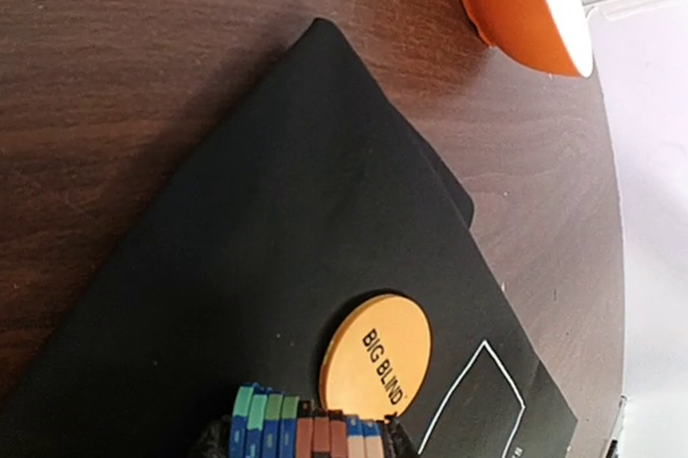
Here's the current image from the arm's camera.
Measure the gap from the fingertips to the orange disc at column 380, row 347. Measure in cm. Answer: Close to 5.1cm.
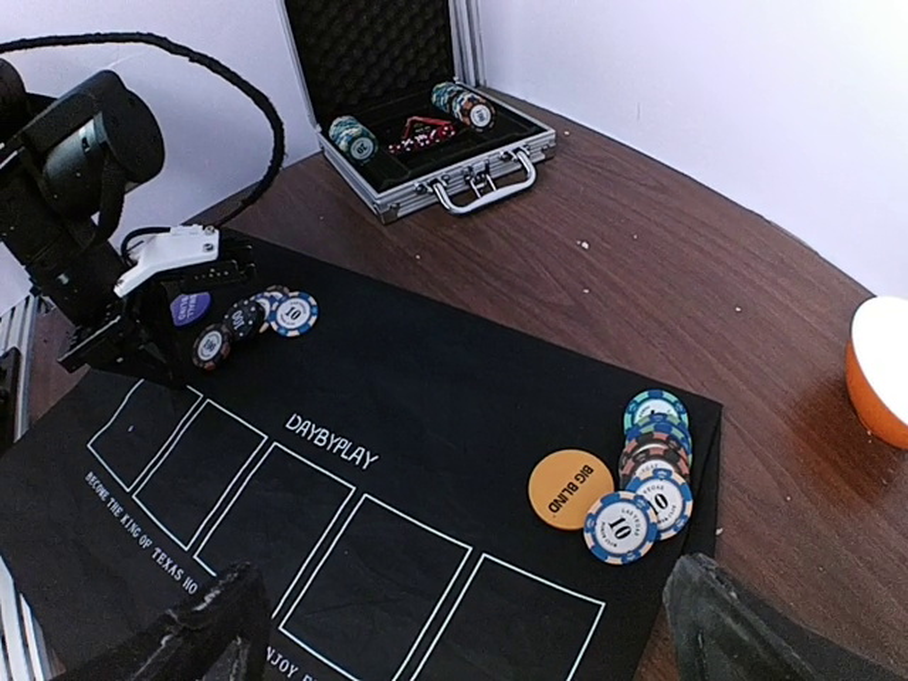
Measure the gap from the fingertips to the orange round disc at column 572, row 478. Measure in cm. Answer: Close to 18.0cm.
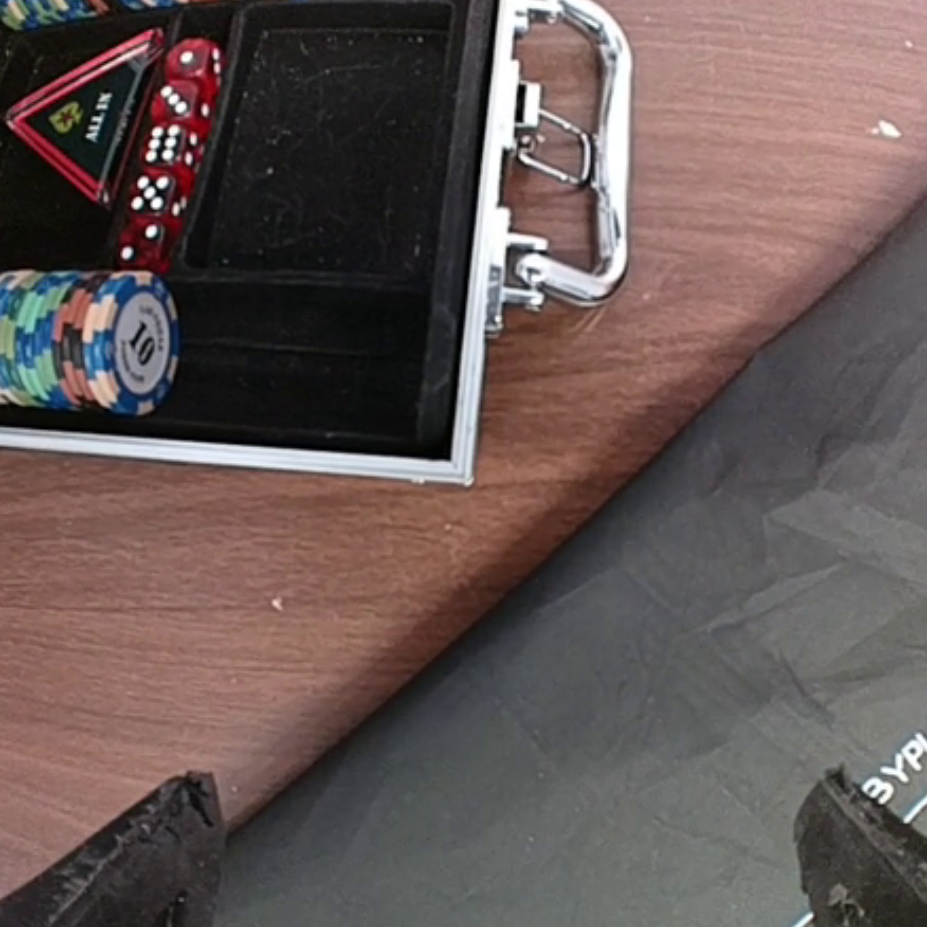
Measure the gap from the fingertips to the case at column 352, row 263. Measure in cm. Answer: Close to 15.8cm.
